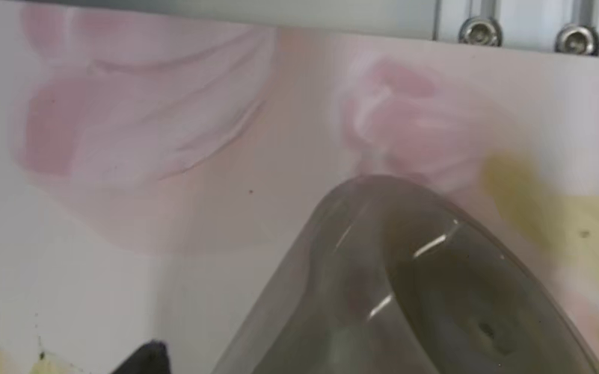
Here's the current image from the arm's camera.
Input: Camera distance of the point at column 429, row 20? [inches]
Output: 6.1 inches
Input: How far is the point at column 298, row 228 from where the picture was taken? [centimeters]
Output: 16.4 centimeters
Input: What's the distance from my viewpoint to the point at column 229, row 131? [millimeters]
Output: 165 millimeters
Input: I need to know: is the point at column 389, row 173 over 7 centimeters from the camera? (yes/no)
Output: yes
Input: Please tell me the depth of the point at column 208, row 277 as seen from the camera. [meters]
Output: 0.179 meters
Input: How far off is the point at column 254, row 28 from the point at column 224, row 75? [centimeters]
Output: 1.7 centimeters
